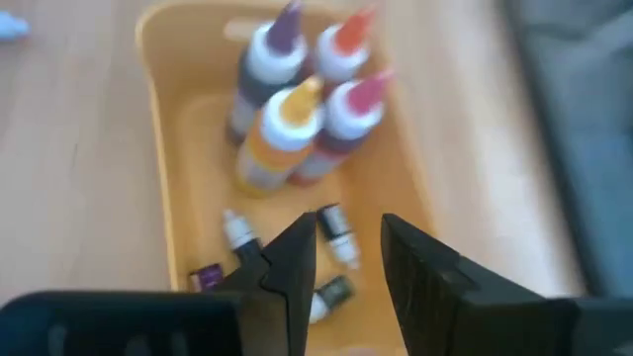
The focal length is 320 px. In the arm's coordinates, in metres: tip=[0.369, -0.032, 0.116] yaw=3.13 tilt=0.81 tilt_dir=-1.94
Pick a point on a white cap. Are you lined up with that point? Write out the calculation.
White cap: at (348, 127)
Spot straight below the gripper: (269, 269)
Offset right in the image ≈ 0.019 m
Offset up in the image ≈ 0.065 m
Image right, in the arm's axes = (cos(yaw), sin(yaw)) = (cos(3.13), sin(3.13)) = (-1.000, 0.012)
Image up, in the arm's axes = (-sin(yaw), cos(yaw)) = (-0.012, -1.000)
Move = offset right × image right + offset up × image up = 0.019 × (-1.000, 0.012) + 0.065 × (-0.012, -1.000) = (-0.020, -0.065) m
Target = tip + move = (0.369, -0.032) + (-0.020, -0.065) = (0.349, -0.097) m
Distance to move = √((-0.020)² + (-0.065)²) = 0.068 m
Lined up (within 0.02 m)? 0.068 ≥ 0.02, so no
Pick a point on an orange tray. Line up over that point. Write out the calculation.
Orange tray: at (192, 34)
Spot straight below the gripper: (269, 269)
Offset right in the image ≈ -0.067 m
Offset up in the image ≈ 0.123 m
Image right, in the arm's axes = (cos(yaw), sin(yaw)) = (cos(3.13), sin(3.13)) = (-1.000, 0.012)
Image up, in the arm's axes = (-sin(yaw), cos(yaw)) = (-0.012, -1.000)
Move = offset right × image right + offset up × image up = -0.067 × (-1.000, 0.012) + 0.123 × (-0.012, -1.000) = (0.066, -0.124) m
Target = tip + move = (0.369, -0.032) + (0.066, -0.124) = (0.435, -0.156) m
Distance to move = √(0.066² + (-0.124)²) = 0.140 m
Lined up already (within 0.02 m)? 0.140 ≥ 0.02, so no
